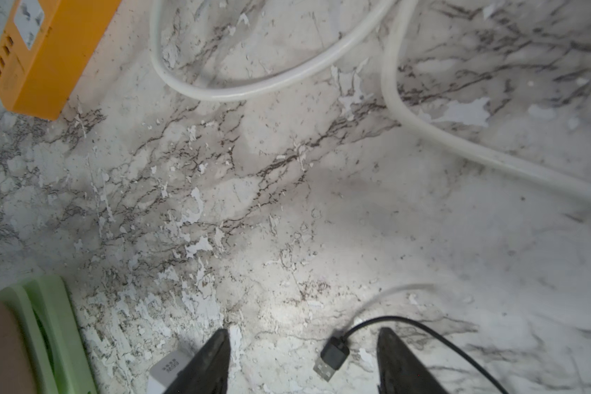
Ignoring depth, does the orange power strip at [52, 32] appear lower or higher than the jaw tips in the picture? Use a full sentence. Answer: In the picture, the orange power strip at [52, 32] appears higher than the jaw tips.
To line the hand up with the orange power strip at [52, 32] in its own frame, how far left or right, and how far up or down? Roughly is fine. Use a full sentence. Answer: To line the gripper up with the orange power strip at [52, 32] in its own frame, it should move 19 centimeters to the left and 12 centimeters up.
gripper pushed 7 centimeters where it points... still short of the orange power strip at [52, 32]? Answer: yes
